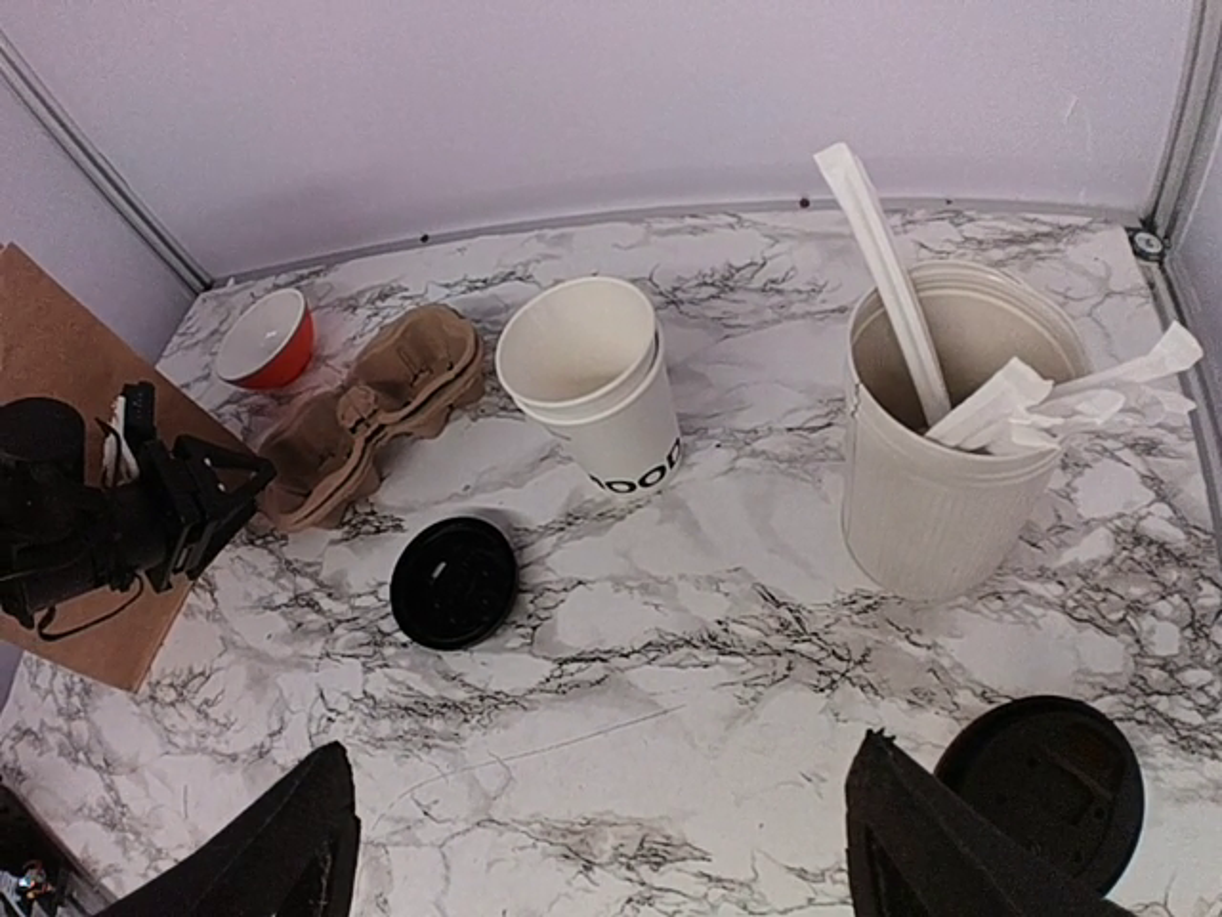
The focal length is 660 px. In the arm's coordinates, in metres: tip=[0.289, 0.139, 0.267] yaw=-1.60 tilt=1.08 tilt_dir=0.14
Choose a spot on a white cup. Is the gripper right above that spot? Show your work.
White cup: at (583, 348)
Spot straight below the gripper: (746, 821)
Error right in the image ≈ -0.055 m
Error up in the image ≈ 0.246 m
Image right, in the arm's axes = (cos(yaw), sin(yaw)) = (cos(-1.60), sin(-1.60)) = (-0.029, -1.000)
Image up, in the arm's axes = (-sin(yaw), cos(yaw)) = (1.000, -0.029)
Move = error right * image right + error up * image up = -0.055 * (-0.029, -1.000) + 0.246 * (1.000, -0.029) = (0.248, 0.048) m
New position = tip + move = (0.289, 0.139) + (0.248, 0.048) = (0.537, 0.187) m
Distance to move = sqrt(0.248^2 + 0.048^2) = 0.253 m
Lined up (within 0.02 m)? 0.253 >= 0.02, so no
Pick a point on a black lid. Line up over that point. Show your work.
Black lid: at (455, 574)
Spot straight below the gripper: (746, 821)
Error right in the image ≈ -0.177 m
Error up in the image ≈ 0.166 m
Image right, in the arm's axes = (cos(yaw), sin(yaw)) = (cos(-1.60), sin(-1.60)) = (-0.029, -1.000)
Image up, in the arm's axes = (-sin(yaw), cos(yaw)) = (1.000, -0.029)
Move = error right * image right + error up * image up = -0.177 * (-0.029, -1.000) + 0.166 * (1.000, -0.029) = (0.171, 0.172) m
New position = tip + move = (0.289, 0.139) + (0.171, 0.172) = (0.460, 0.311) m
Distance to move = sqrt(0.171^2 + 0.172^2) = 0.243 m
Lined up already (within 0.02 m)? 0.243 >= 0.02, so no
